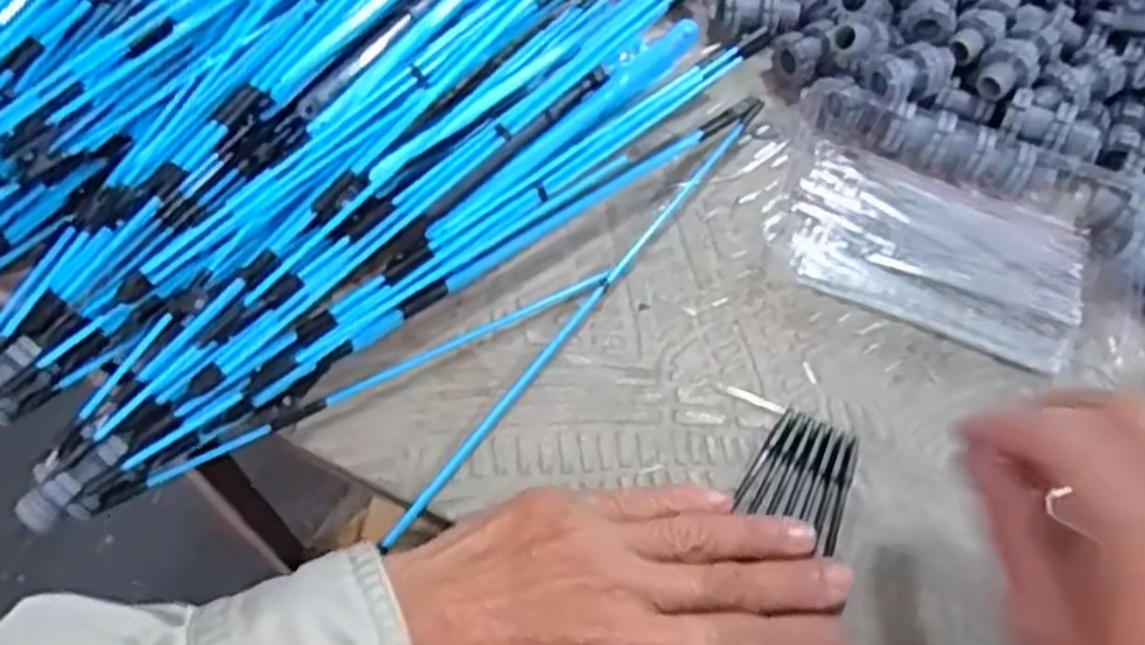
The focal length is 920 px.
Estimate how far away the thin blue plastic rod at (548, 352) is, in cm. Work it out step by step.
Endpoints: (759, 104), (382, 549)
Actual span ≈ 23.4 cm
Span in the image = √((759 − 382)² + (549 − 104)²) = 583 px
Depth = focal length × actual span ÷ span in the image = 920 × 23.4 ÷ 583 = 36.9 cm
